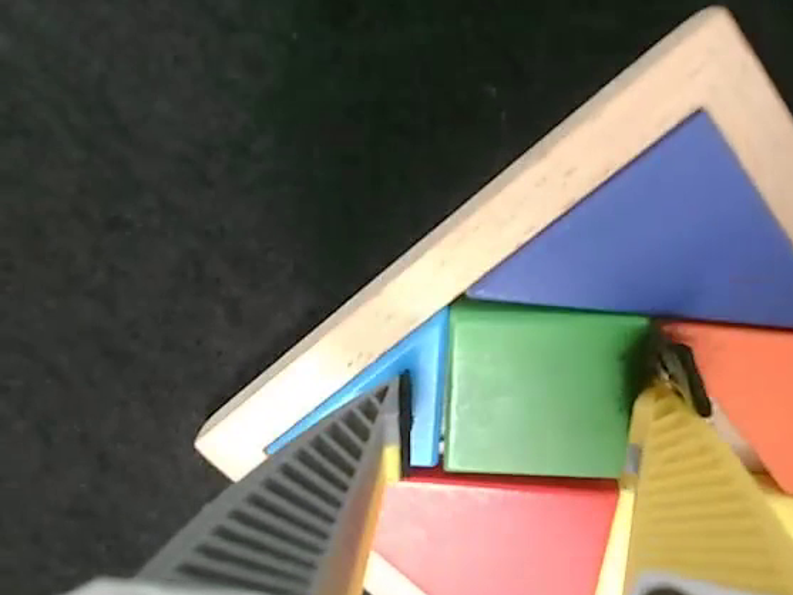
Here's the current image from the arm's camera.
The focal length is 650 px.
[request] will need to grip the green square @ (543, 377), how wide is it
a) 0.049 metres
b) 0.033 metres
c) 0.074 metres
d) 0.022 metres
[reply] b
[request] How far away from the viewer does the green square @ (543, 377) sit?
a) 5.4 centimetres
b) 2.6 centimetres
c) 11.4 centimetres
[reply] c
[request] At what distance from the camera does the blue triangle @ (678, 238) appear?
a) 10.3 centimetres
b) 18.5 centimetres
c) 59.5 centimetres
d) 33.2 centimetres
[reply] a
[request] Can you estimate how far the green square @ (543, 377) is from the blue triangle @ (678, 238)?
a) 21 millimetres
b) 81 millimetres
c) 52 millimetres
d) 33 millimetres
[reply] d
